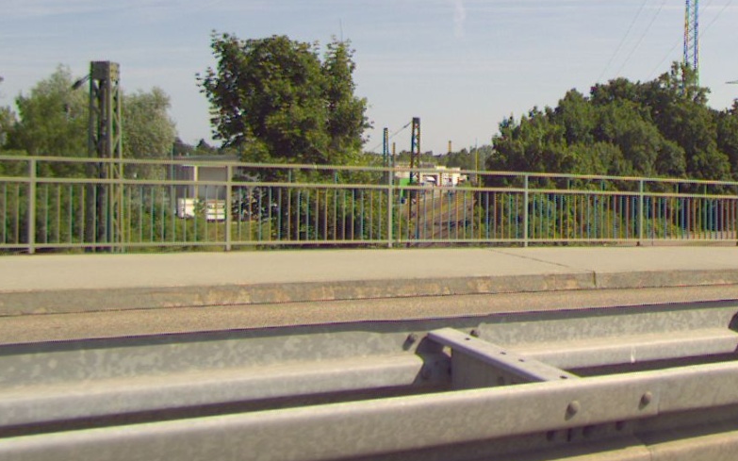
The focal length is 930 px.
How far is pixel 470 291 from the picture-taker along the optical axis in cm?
1117

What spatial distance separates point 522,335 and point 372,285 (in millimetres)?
3386

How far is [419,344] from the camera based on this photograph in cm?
750

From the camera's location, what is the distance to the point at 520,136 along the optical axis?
54.7m

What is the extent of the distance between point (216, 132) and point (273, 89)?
4.51 ft

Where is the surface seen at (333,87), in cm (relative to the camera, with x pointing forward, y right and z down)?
(2009, -74, -296)

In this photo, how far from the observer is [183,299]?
400 inches

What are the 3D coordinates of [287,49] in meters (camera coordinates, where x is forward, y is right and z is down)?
(18.24, -1.55, -3.38)

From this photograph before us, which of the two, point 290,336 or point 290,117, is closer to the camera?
point 290,336

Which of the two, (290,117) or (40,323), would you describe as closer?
(40,323)

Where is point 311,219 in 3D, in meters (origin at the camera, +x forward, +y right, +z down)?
(16.92, -0.99, -0.21)

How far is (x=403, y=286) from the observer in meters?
11.3

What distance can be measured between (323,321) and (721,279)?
6.81 meters

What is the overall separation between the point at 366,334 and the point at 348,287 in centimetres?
301

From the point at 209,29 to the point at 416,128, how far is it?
29323 millimetres

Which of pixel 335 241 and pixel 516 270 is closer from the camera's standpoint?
pixel 516 270

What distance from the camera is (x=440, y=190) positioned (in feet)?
48.5

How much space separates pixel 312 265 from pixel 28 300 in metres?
3.22

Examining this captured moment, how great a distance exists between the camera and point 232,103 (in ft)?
63.2

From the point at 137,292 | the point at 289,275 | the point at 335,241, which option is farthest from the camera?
the point at 335,241

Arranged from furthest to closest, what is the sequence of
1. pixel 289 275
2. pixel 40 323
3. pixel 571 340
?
pixel 289 275 > pixel 40 323 > pixel 571 340

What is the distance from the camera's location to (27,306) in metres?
9.51

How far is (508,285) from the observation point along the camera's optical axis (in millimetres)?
11931
